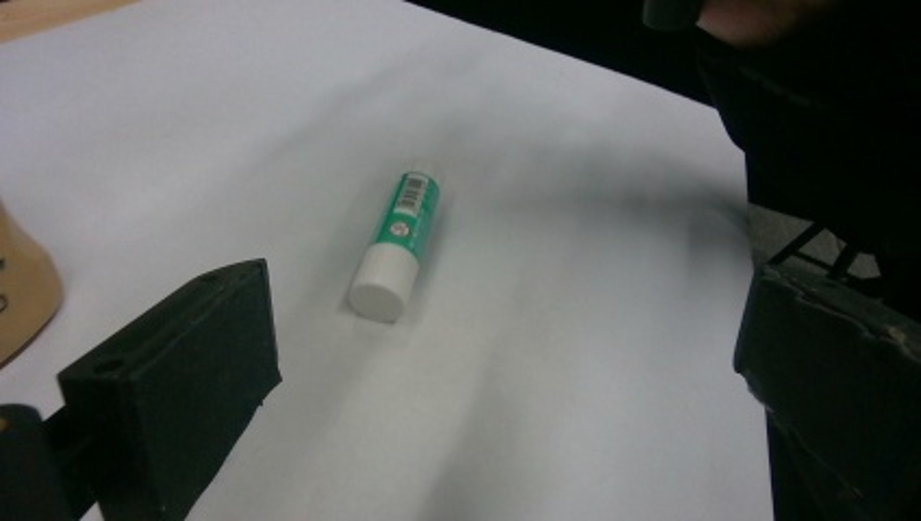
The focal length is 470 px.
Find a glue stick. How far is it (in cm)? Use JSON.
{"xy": [396, 246], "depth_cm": 21.2}
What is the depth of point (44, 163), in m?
0.244
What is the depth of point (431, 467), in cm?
17.5
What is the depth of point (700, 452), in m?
0.199
